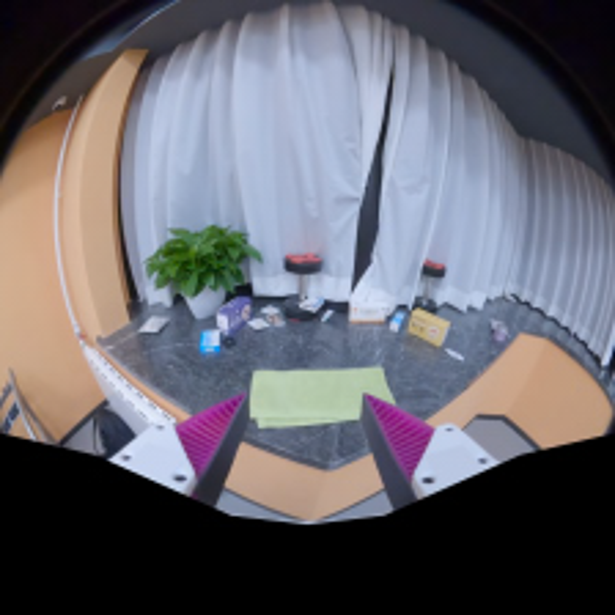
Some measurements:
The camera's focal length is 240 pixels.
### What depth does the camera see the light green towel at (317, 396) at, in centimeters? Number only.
62.5

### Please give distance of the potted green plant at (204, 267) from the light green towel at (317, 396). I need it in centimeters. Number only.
59.6

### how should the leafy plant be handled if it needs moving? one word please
gently

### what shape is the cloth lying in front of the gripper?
roughly a rectangle

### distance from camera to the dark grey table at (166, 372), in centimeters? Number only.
67.6

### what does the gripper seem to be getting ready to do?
it looks like it's about to fold or pick up the green cloth.

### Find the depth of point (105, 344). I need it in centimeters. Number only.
74.2

